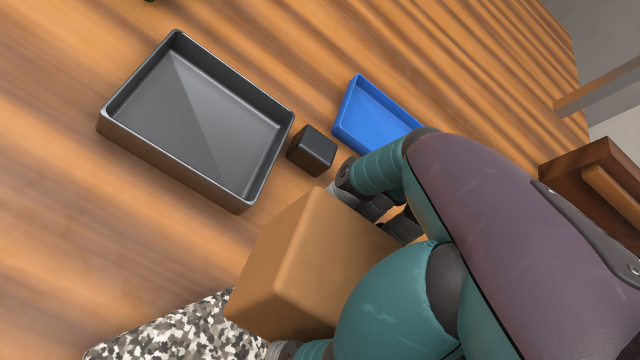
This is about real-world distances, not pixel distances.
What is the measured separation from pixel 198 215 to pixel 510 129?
28.55 inches

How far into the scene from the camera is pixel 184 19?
489 millimetres

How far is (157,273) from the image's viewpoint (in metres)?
0.359

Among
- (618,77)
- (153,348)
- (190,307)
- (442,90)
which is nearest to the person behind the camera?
(153,348)

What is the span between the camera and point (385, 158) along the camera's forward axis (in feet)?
0.500

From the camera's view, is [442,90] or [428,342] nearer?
[428,342]

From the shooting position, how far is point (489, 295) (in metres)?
0.081

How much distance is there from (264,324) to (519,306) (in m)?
0.110

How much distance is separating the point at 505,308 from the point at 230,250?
0.354 m

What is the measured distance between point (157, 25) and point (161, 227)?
237mm

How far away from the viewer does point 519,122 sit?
92.0cm

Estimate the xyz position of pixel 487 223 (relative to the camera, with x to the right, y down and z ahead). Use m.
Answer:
(0.037, 0.010, 0.092)

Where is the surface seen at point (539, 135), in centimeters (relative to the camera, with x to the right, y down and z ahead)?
(51.0, -10.3, 95.5)

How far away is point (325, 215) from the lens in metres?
0.162

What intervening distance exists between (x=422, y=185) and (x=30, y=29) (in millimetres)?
421

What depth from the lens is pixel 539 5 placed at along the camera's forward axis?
139.2 centimetres

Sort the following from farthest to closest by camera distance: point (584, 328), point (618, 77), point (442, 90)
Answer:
point (442, 90) → point (618, 77) → point (584, 328)

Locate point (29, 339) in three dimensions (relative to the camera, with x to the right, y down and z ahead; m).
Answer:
(-0.207, 0.114, 0.293)

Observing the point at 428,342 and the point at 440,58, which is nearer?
the point at 428,342

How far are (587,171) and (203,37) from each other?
73.1 cm

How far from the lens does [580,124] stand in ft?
3.773

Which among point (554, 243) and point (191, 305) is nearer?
point (554, 243)

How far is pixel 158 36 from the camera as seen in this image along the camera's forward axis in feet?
1.502
